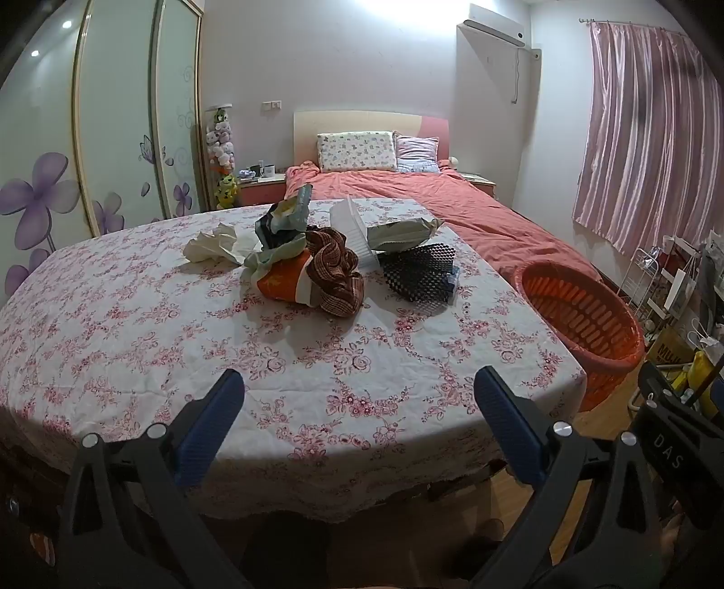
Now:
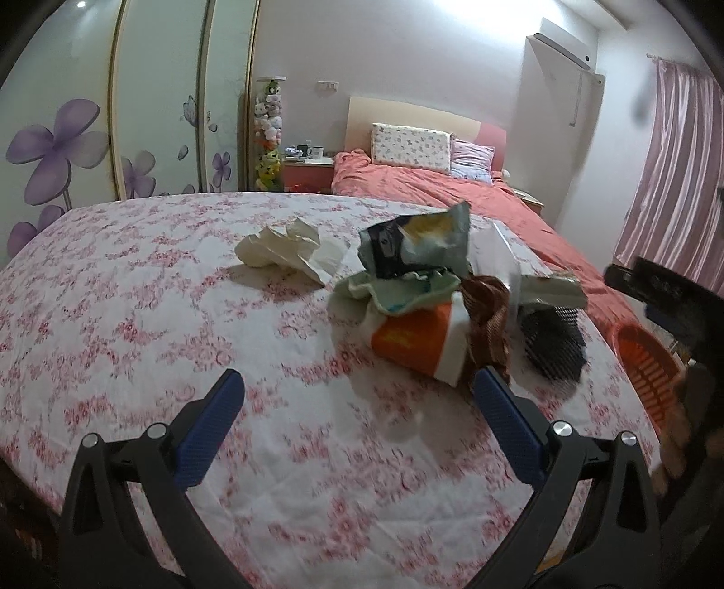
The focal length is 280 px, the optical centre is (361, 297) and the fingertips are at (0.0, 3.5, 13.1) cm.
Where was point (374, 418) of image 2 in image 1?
[257, 331]
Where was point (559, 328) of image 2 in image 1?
[420, 263]
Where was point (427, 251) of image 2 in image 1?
[281, 221]
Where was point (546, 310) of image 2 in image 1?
[404, 250]
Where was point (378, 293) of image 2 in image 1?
[261, 255]
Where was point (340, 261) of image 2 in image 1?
[253, 248]
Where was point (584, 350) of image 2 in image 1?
[454, 278]
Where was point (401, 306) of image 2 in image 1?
[268, 259]
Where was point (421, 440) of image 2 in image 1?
[286, 342]
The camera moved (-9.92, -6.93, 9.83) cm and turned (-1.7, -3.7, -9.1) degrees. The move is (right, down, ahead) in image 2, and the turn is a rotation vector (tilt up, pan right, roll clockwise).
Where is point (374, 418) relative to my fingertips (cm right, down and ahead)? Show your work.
Same point in image 1: (257, 331)
Lens distortion: small
Corrected for the turn = (257, 331) rotated by (1.7, 3.7, 9.1) degrees = (274, 307)
Disparity in y = 307 - 418 = -111 px
Pixels from centre = 307 - 297 = 10 px
Depth = (focal length × move down - pixels from centre × move ahead) / disparity = (280 × (-6.93) - 10 × 9.83) / (-111) = (-1940.4 - 98.3) / (-111) = -2038.7 / (-111) = 18.4 cm
Right of the camera ≈ 0.9 cm
Down from the camera ≈ 8.6 cm
From the fingertips = (right, down, depth) - fingertips = (0.9, 8.6, 18.4) - (0.0, 3.5, 13.1) = (0.9, 5.1, 5.3) cm
Between the fingers? no
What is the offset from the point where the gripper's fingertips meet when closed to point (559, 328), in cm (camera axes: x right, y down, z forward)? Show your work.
Same point in image 1: (420, 263)
Lens distortion: too large to triangulate
Depth ≈ 23.8 cm
Right of the camera ≈ 20.8 cm
Down from the camera ≈ 3.3 cm
From the fingertips = (right, down, depth) - fingertips = (20.8, 3.3, 23.8) - (0.0, 3.5, 13.1) = (20.8, -0.2, 10.7) cm
Between the fingers? no
